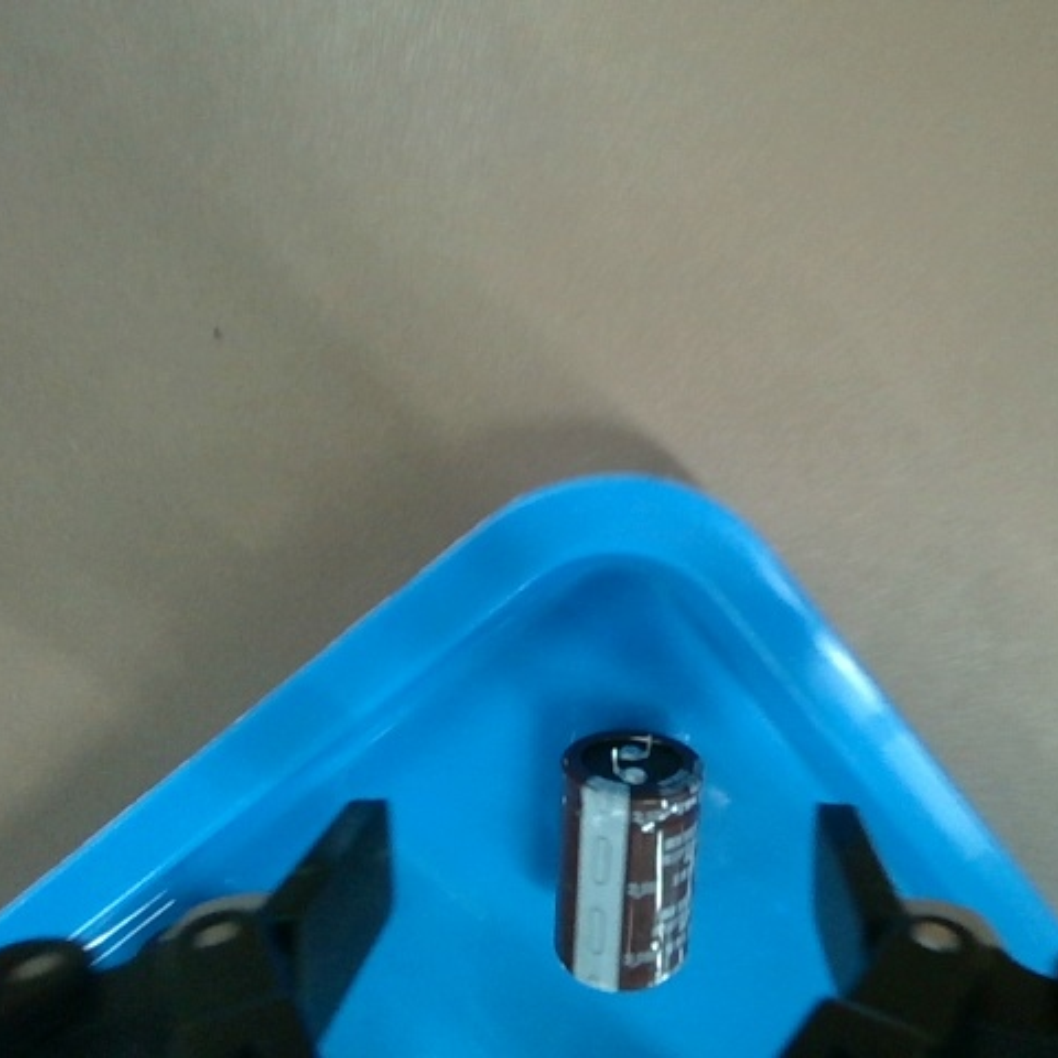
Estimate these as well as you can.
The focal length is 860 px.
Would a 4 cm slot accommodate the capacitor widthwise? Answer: Yes
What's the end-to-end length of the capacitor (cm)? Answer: 5.4 cm
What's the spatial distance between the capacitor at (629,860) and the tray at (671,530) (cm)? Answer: 7.1 cm
